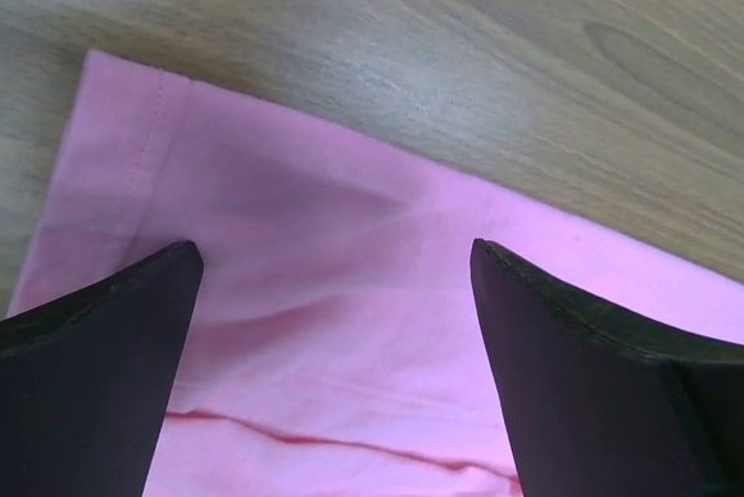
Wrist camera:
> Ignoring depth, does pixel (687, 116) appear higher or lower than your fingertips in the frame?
higher
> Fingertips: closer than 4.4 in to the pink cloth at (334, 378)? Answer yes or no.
yes
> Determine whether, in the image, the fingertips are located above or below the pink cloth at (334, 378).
above
